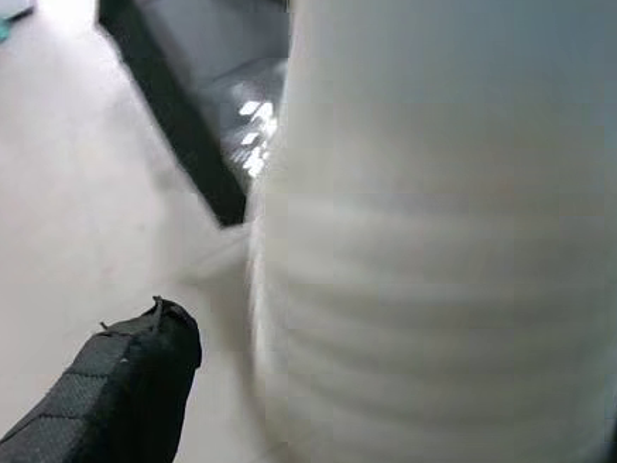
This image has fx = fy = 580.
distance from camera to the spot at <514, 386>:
6.1 cm
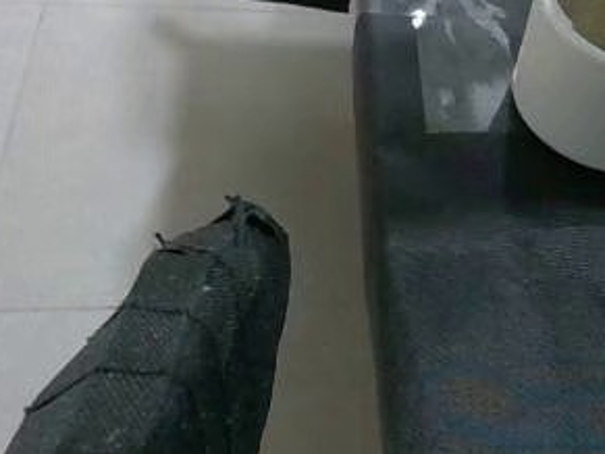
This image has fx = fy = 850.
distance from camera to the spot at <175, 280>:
8.4 cm
